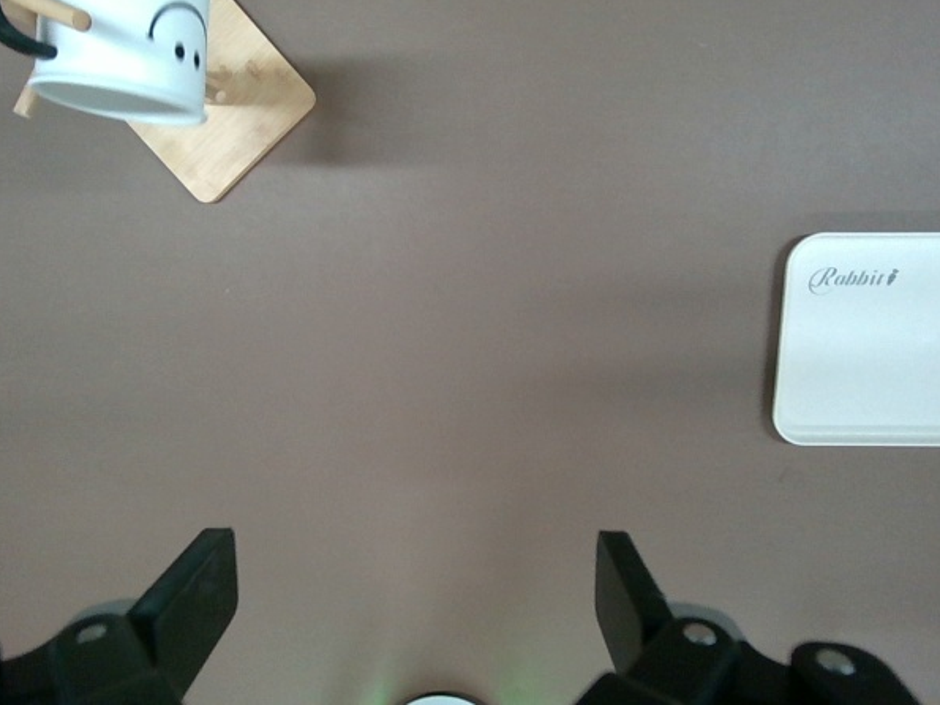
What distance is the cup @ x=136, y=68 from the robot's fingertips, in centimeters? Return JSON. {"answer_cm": 31.3}
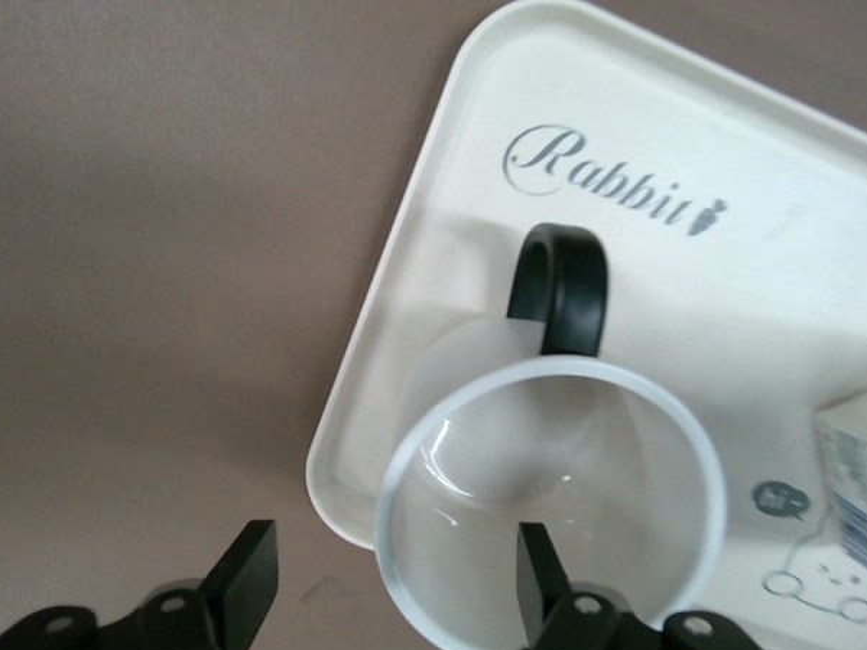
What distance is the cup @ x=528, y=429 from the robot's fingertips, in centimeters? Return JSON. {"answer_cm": 9.0}
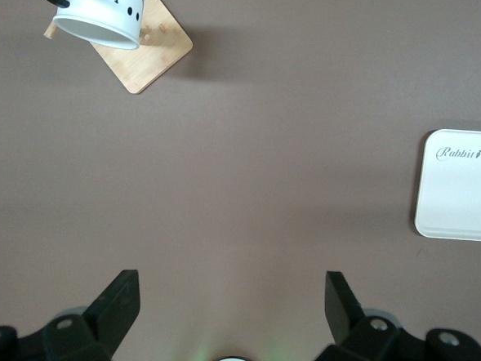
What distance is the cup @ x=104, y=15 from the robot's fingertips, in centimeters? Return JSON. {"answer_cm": 32.7}
